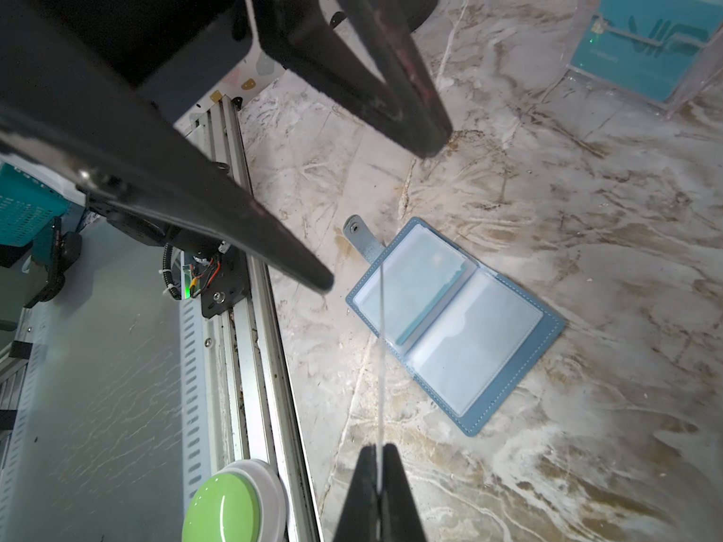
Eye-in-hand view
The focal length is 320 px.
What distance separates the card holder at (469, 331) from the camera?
About 0.244 m.
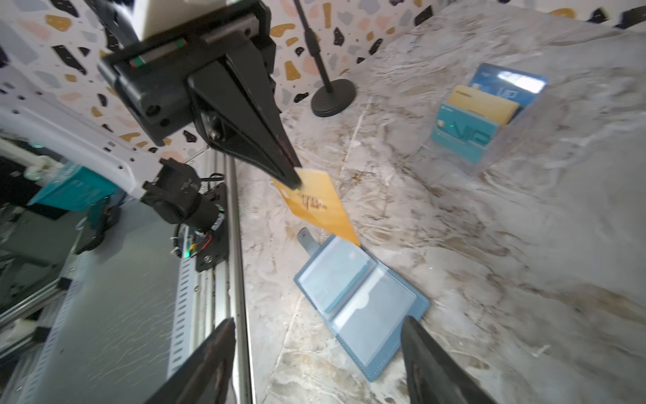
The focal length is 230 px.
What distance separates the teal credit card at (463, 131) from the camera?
About 0.317 m.
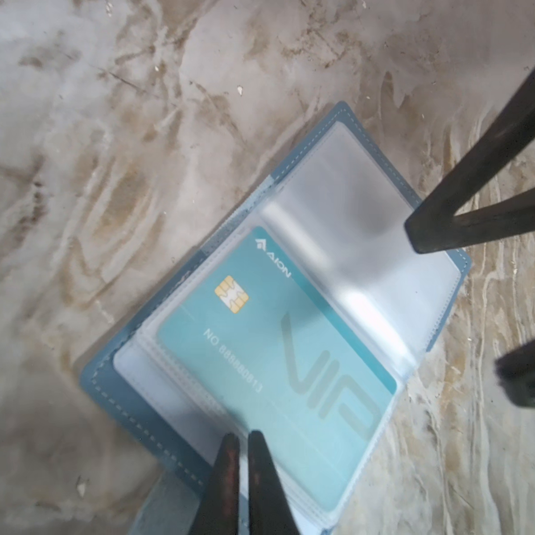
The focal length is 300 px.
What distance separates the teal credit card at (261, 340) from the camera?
About 0.108 m.
